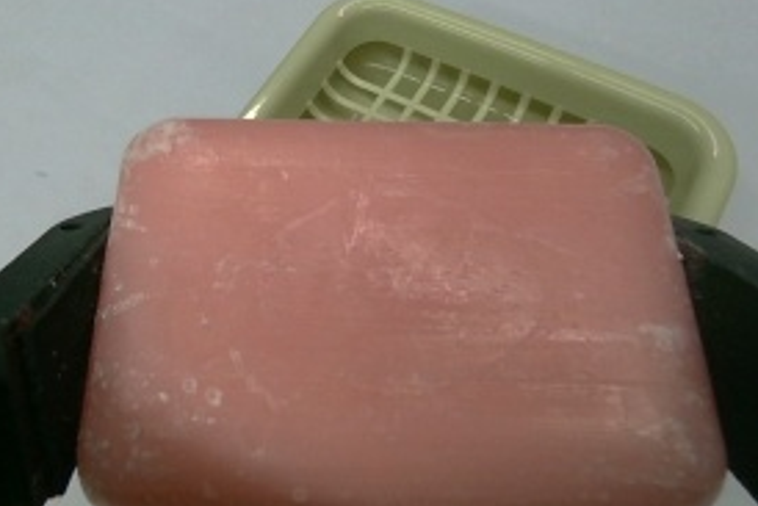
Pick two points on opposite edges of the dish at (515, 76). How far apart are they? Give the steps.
Real size: about 12.1 cm
Edges: (291, 48), (733, 150)
Size in pixels = sqrt((733 - 291)^2 + (150 - 48)^2) = 454 px
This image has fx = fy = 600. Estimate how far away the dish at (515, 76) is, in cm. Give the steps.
Distance from the camera = focal length * real size / size in pixels = 600 * 12.1 / 454 = 16.0 cm
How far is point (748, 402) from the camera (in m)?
0.071
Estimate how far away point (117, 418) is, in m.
0.066
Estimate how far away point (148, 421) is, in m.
0.066
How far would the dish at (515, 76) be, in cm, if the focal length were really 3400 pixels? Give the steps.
Distance from the camera = focal length * real size / size in pixels = 3400 * 12.1 / 454 = 90.6 cm
